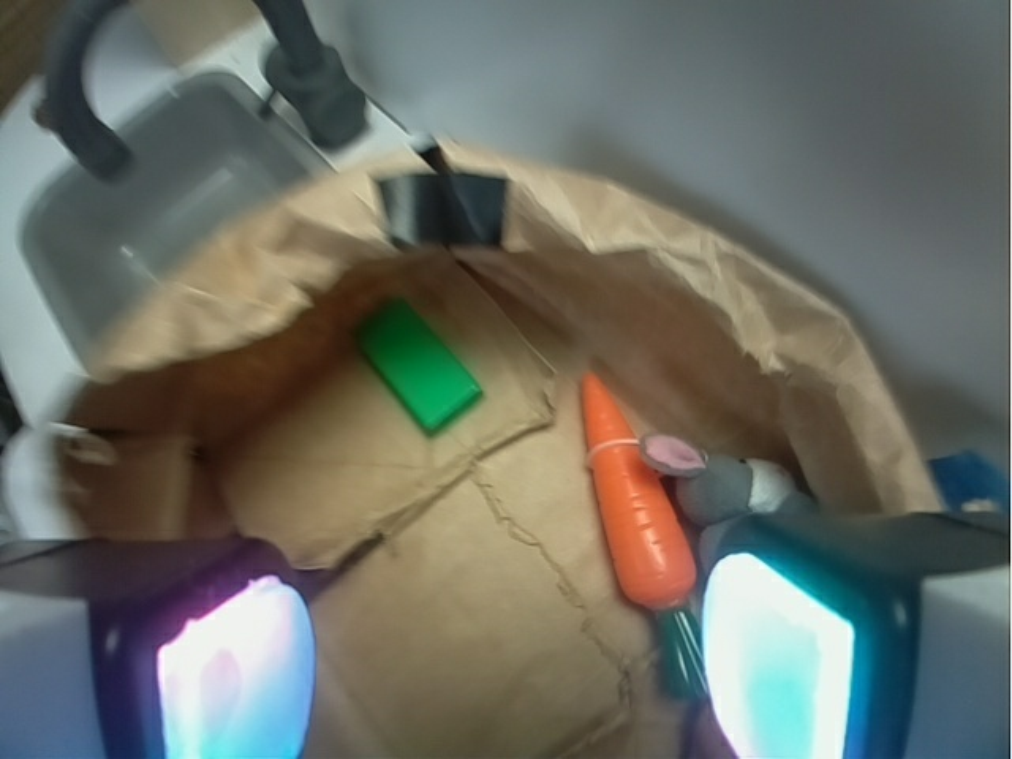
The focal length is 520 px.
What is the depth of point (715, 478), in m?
0.178
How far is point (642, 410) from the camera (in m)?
0.220
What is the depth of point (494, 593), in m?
0.206
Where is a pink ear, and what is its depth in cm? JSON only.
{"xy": [672, 454], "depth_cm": 17.8}
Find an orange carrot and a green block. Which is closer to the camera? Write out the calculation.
Orange carrot: pixel (633, 506), depth ≈ 19.6 cm
Green block: pixel (416, 366), depth ≈ 22.9 cm
Depths: 19.6 < 22.9
Closer: orange carrot
